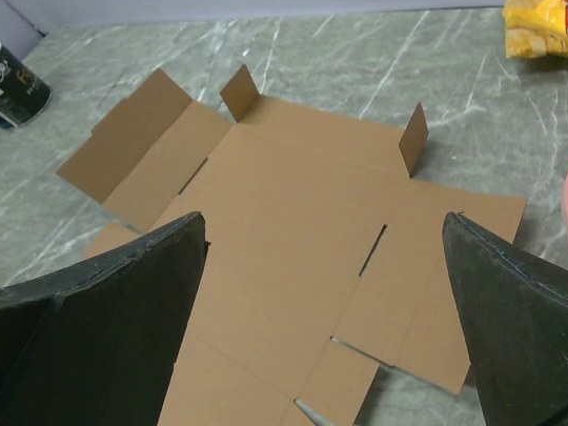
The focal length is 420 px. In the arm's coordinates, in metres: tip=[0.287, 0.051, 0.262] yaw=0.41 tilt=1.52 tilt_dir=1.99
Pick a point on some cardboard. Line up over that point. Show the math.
Cardboard: pixel (324, 284)
Spot straight below the gripper: (402, 370)
Offset right in the picture: about -0.069 m
Offset up in the picture: about 0.081 m
Picture right, in the arm's axes = (cos(yaw), sin(yaw)) = (cos(0.41), sin(0.41)) = (0.917, 0.399)
Picture up, in the arm's axes = (-sin(yaw), cos(yaw)) = (-0.399, 0.917)
Move = offset right * picture right + offset up * picture up = -0.069 * (0.917, 0.399) + 0.081 * (-0.399, 0.917) = (-0.096, 0.047) m
Target = tip + move = (0.287, 0.051) + (-0.096, 0.047) = (0.191, 0.098) m
Length of the move = sqrt((-0.096)^2 + 0.047^2) = 0.107 m
Lined up before moving (within 0.02 m)? 0.107 >= 0.02, so no
